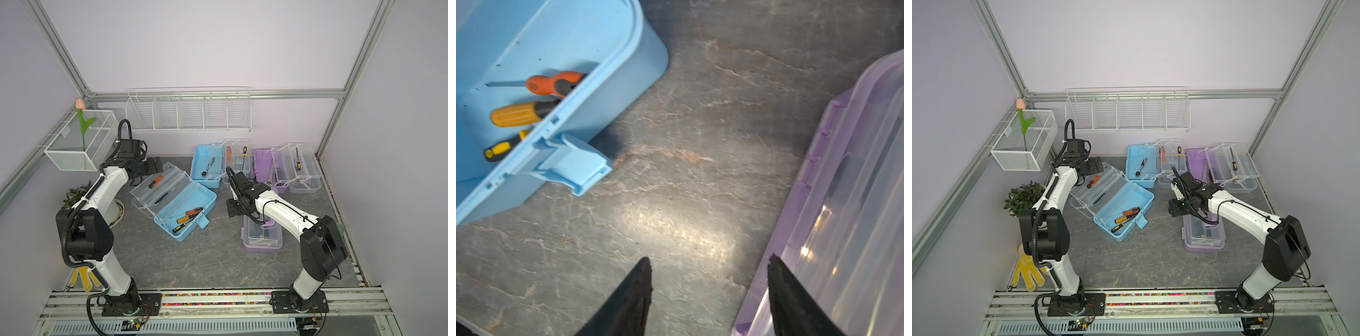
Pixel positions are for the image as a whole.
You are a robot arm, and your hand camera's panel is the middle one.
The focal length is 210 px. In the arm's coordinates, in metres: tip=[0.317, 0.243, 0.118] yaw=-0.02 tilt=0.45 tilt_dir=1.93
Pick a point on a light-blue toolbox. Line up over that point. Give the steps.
Light-blue toolbox: pixel (509, 71)
Spot straight below the gripper: (727, 206)
Gap right in the picture ≈ -0.248 m
Gap up in the picture ≈ 0.131 m
Picture right, in the arm's axes = (cos(yaw), sin(yaw)) = (cos(-0.02), sin(-0.02)) = (1.000, -0.020)
Picture up, in the arm's axes = (-sin(yaw), cos(yaw)) = (0.020, 1.000)
Move = gap right × picture right + gap up × picture up = -0.248 × (1.000, -0.020) + 0.131 × (0.020, 1.000) = (-0.245, 0.136) m
New position = tip + move = (0.317, 0.243) + (-0.245, 0.136) = (0.072, 0.379) m
Distance to move = √((-0.245)² + 0.136²) = 0.280 m
Lined up before the move (within 0.02 m)? 0.280 ≥ 0.02, so no
